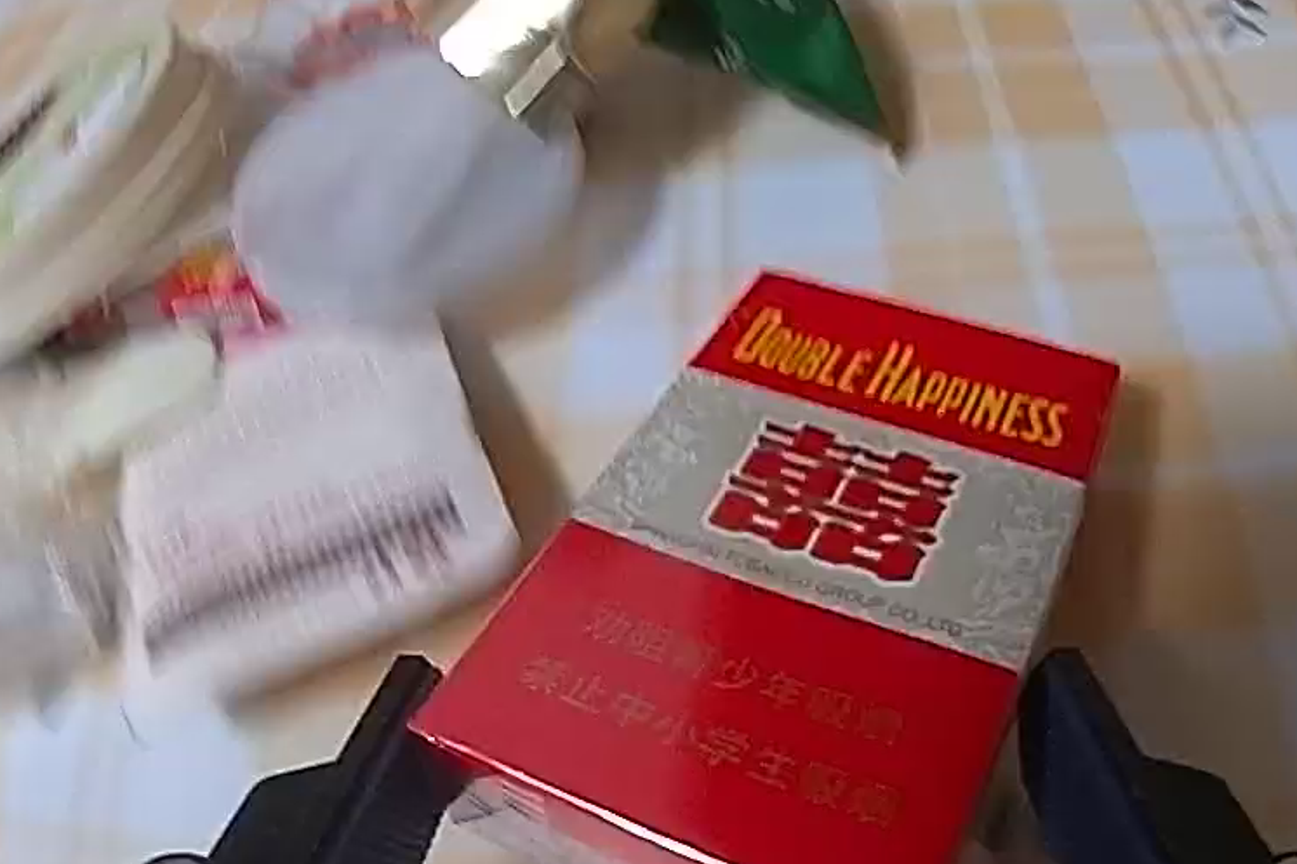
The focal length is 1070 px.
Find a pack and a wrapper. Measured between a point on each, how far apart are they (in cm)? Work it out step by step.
Pack: at (819, 614), depth: about 10.8 cm
Wrapper: at (668, 7), depth: about 18.3 cm
Offset across the image: about 9.5 cm
Depth offset = 18.3 - 10.8 = 7.5 cm
Distance = sqrt(offset across the image^2 + depth offset^2) = sqrt(9.5^2 + 7.5^2) = 12.1 cm
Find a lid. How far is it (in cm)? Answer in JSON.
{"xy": [89, 162], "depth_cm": 18.5}
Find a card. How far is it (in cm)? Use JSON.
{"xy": [324, 511], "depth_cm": 15.5}
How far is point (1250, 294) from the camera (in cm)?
17.3
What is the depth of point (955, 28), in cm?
22.4
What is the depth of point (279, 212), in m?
0.182
